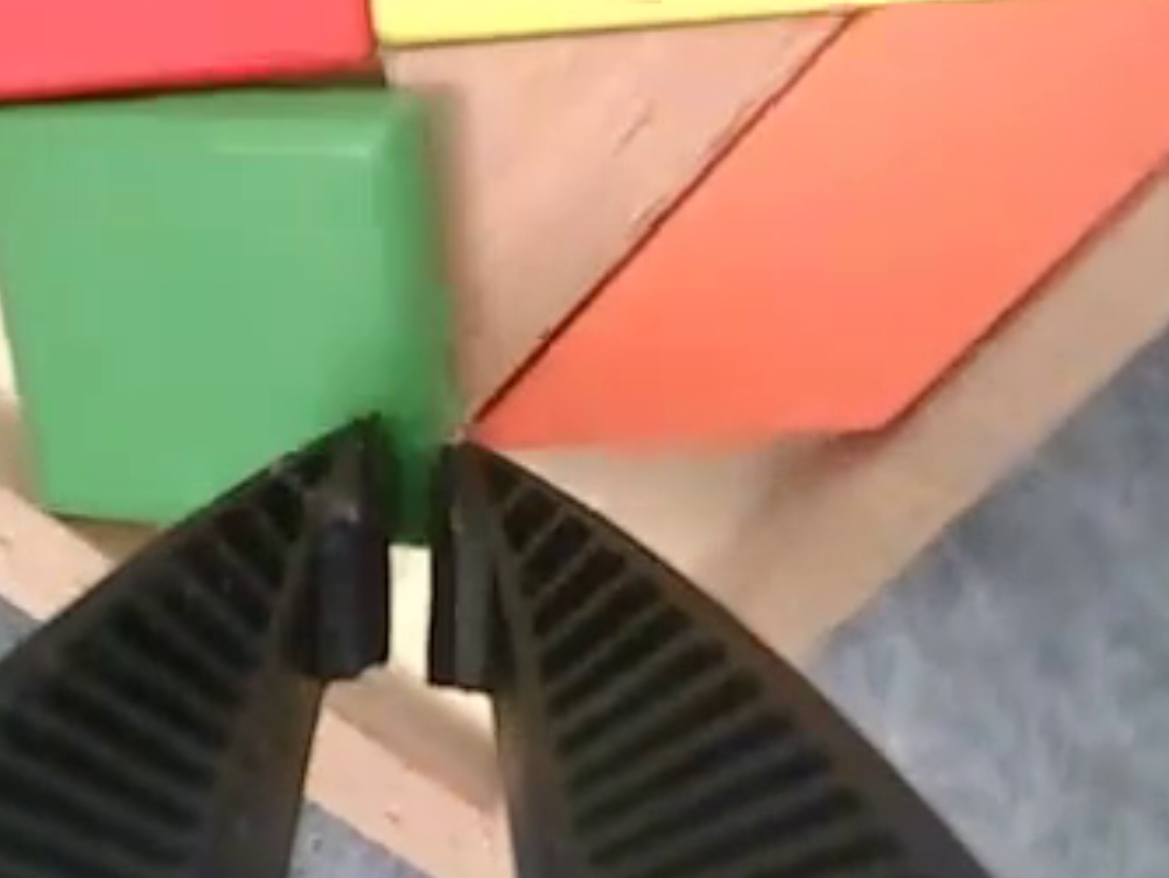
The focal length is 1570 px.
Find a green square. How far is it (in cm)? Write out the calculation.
Pixel: (197, 299)
Endpoints: (6, 334), (449, 301)
Size in pixels = sqrt((449 - 6)**2 + (334 - 301)**2) = 444 px
Actual size ~ 3.5 cm
Distance = focal length * actual size / size in pixels = 1570 * 3.5 / 444 = 12.4 cm
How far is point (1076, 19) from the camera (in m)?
0.115
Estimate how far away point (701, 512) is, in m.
0.138
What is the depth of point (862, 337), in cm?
12.4
